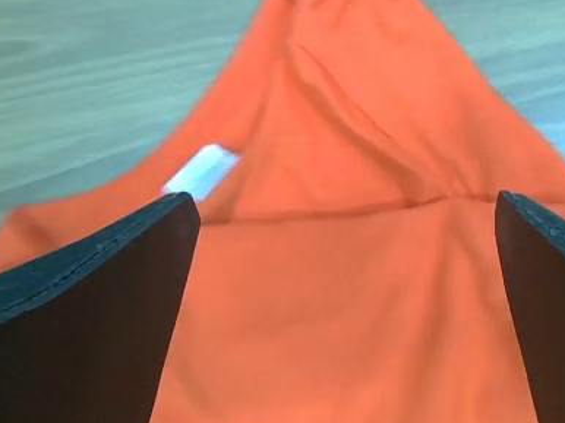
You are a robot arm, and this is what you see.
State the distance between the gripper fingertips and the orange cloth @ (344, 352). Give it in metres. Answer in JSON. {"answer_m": 0.127}
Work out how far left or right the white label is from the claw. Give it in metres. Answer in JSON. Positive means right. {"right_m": -0.068}
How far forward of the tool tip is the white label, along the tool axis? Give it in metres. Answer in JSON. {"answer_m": 0.074}
